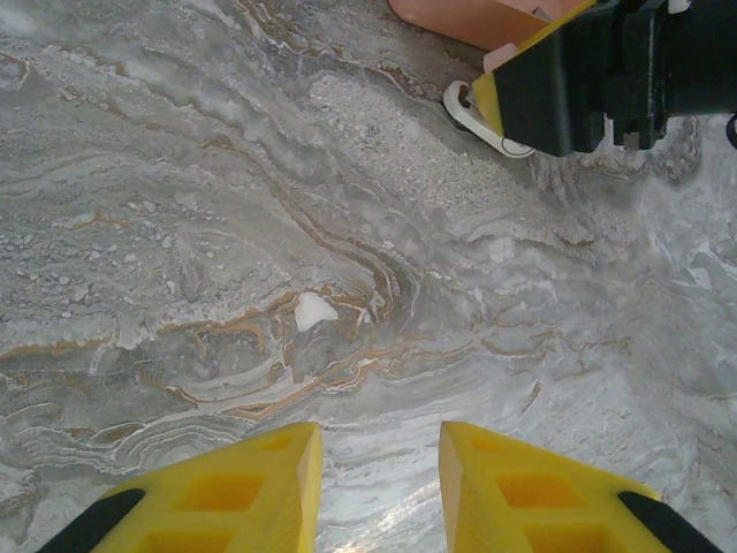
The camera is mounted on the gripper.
[request] i need the depth for the spot at pixel (486,309)
Options: 127 mm | 271 mm | 59 mm
[reply] 271 mm
[request] Quick one: depth of the spot at pixel (168,159)?
Options: 94 mm | 200 mm
[reply] 200 mm
[request] which of the spot at pixel (666,116) and the spot at pixel (476,524) does the camera see from farther away
Options: the spot at pixel (666,116) | the spot at pixel (476,524)
[reply] the spot at pixel (666,116)
[request] What distance is there between the spot at pixel (476,524) and the spot at pixel (666,116)?
Options: 229 mm | 467 mm
[reply] 229 mm
[request] Who's closer to the camera, the spot at pixel (553,409) or the spot at pixel (313,295)?
Options: the spot at pixel (313,295) | the spot at pixel (553,409)
[reply] the spot at pixel (313,295)
[request] Where along the depth axis is the spot at pixel (151,468), counting from the camera?
Options: 176 mm | 262 mm
[reply] 176 mm
[request] If you stretched a string from the spot at pixel (151,468) straight to the spot at pixel (313,295), how long would it be?
Options: 99 mm | 36 mm | 60 mm | 163 mm
[reply] 99 mm
